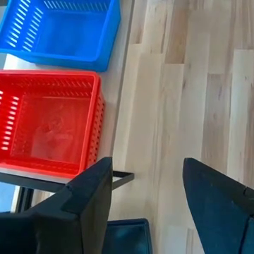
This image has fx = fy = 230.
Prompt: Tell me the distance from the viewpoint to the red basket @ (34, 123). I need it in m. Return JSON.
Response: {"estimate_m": 0.322}

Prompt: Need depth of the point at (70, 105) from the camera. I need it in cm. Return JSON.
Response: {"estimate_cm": 31.5}

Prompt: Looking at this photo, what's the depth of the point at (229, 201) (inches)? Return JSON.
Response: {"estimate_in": 2.6}

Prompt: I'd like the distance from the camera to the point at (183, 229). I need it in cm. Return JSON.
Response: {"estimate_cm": 38.3}

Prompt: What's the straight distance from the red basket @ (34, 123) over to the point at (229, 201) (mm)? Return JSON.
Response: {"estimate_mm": 302}

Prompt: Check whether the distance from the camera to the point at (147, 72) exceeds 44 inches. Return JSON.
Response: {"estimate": false}

